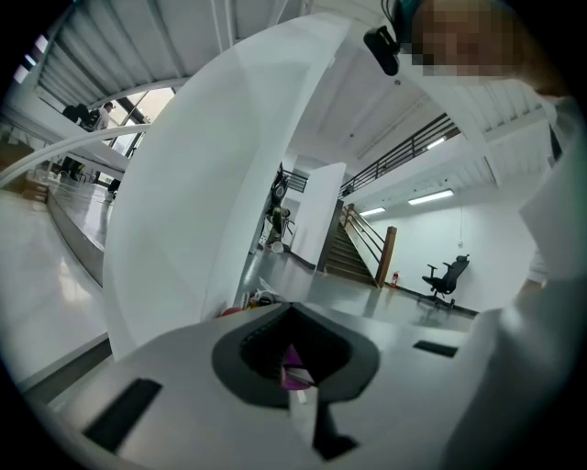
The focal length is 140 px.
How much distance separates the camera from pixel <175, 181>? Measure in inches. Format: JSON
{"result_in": 5.5}
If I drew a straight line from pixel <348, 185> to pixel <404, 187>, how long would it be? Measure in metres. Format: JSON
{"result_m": 2.445}
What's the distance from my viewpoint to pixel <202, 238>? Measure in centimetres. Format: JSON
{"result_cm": 14.5}
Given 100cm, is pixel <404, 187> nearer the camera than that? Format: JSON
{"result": false}
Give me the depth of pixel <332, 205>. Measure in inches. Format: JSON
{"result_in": 90.0}
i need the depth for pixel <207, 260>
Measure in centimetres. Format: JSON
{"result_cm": 14.6}
